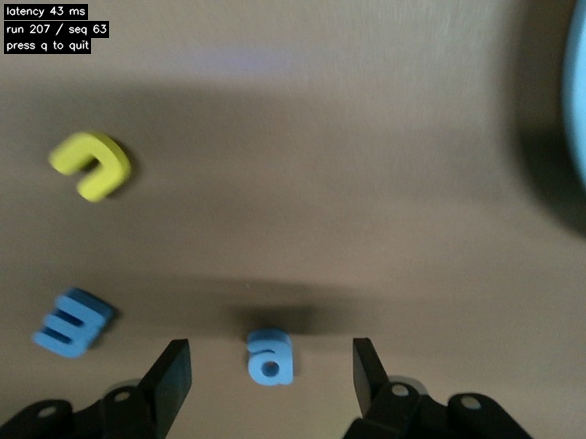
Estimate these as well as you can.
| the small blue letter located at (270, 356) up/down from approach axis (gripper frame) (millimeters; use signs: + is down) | 14 |
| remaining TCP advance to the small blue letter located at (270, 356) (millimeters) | 20 |
